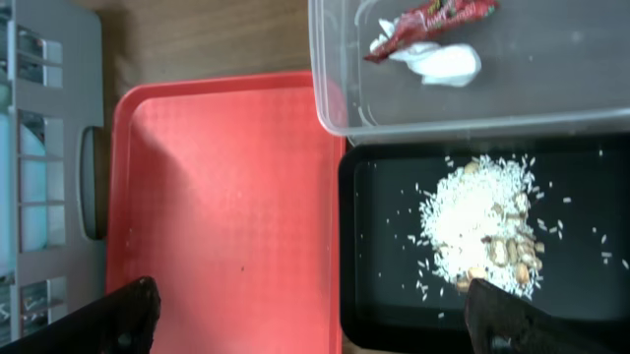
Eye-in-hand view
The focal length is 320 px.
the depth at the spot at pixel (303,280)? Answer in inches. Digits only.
13.5
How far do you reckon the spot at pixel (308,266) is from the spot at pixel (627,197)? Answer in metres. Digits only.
0.293
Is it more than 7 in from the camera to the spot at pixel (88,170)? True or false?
true
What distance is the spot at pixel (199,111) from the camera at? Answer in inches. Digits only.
15.2
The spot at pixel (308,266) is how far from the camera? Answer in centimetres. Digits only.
34.1
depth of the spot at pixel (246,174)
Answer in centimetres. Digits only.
36.6
